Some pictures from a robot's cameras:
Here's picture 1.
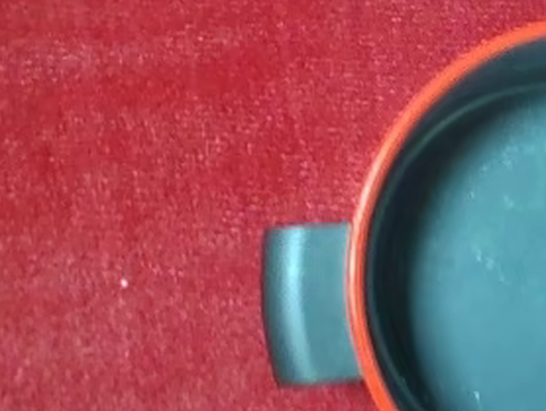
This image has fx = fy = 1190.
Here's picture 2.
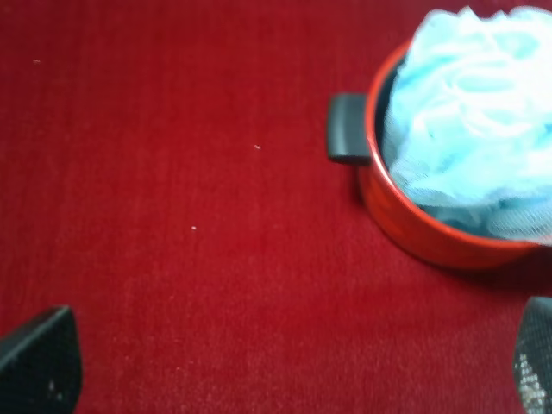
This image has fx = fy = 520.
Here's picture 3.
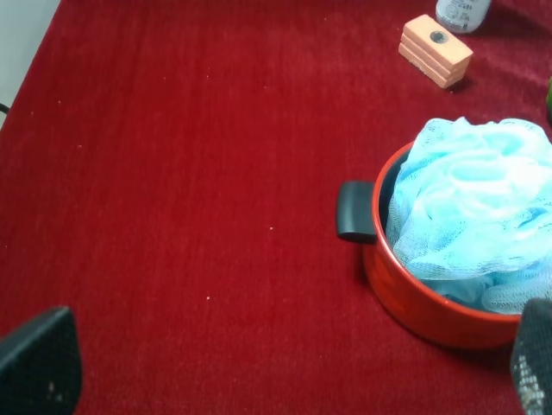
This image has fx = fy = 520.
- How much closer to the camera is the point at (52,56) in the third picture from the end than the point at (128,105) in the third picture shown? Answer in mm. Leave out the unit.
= 89
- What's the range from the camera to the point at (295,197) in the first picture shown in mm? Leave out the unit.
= 392
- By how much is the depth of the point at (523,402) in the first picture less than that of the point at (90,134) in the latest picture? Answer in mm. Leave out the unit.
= 83
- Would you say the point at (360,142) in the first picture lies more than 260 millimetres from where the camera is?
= Yes.
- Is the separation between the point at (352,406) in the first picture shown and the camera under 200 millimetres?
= No.
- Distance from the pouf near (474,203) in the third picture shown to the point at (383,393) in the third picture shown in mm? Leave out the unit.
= 141
